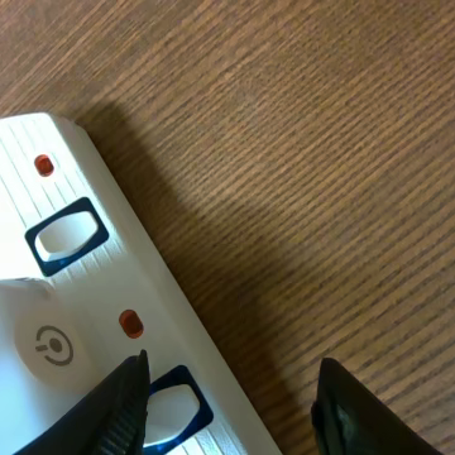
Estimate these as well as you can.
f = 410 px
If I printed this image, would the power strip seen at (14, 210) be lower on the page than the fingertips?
no

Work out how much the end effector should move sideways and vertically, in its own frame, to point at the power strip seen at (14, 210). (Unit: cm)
left: 6.2, up: 2.7

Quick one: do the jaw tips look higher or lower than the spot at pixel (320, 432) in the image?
higher

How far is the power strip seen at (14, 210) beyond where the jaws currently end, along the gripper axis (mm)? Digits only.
35

